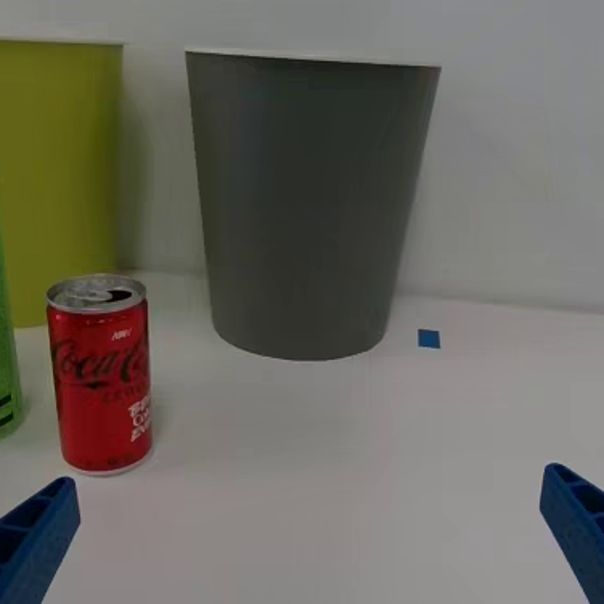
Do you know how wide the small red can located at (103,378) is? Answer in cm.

5.0 cm

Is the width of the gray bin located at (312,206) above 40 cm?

No

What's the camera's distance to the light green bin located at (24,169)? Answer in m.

0.476 m

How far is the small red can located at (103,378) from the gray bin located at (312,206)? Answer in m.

0.197 m

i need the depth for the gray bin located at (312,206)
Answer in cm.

45.4 cm

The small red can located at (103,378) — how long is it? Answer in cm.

11.2 cm

